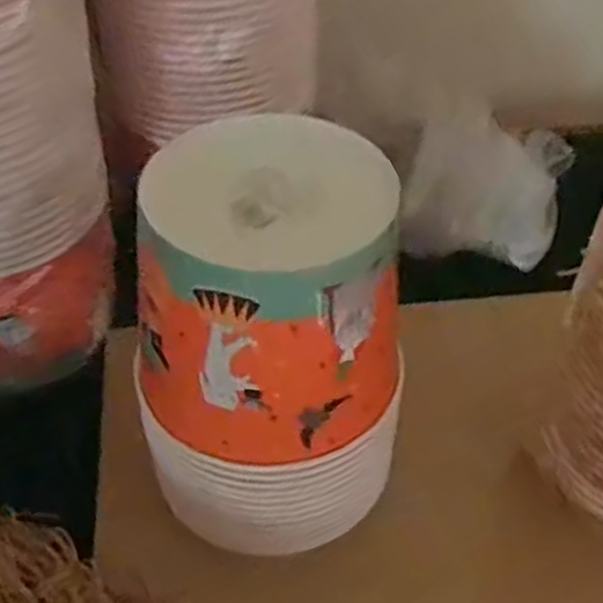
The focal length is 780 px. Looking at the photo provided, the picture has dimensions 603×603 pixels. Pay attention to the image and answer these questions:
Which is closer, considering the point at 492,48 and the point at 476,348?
the point at 476,348

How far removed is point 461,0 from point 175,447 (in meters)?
0.599

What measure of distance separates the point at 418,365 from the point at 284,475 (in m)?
0.215

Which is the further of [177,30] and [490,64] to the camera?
[490,64]

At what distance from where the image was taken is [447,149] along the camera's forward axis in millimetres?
655

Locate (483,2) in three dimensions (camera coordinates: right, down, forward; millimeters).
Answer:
(189, -311, 832)

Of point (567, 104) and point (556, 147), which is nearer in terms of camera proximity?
point (556, 147)

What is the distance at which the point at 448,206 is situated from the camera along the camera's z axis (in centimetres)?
66.2

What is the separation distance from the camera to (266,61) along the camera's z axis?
0.573m

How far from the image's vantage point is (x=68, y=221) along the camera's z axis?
0.503 meters

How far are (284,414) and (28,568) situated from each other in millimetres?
185

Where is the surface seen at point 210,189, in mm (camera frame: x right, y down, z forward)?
(-46, -57, 394)

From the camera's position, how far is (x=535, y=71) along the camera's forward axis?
33.23 inches

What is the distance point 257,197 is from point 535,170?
339 millimetres

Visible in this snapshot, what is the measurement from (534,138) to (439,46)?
6.01 inches

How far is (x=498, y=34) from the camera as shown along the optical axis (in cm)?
83.9

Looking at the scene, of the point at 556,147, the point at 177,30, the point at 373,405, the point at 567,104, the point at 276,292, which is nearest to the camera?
the point at 276,292

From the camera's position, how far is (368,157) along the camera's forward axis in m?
0.417

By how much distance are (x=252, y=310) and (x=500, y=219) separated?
0.365 meters

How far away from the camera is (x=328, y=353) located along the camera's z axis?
385mm

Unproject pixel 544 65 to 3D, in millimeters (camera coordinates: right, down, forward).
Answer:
(255, -248, 840)

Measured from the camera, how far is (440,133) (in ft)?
2.145

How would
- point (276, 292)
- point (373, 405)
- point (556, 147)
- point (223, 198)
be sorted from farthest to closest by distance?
point (556, 147), point (373, 405), point (223, 198), point (276, 292)
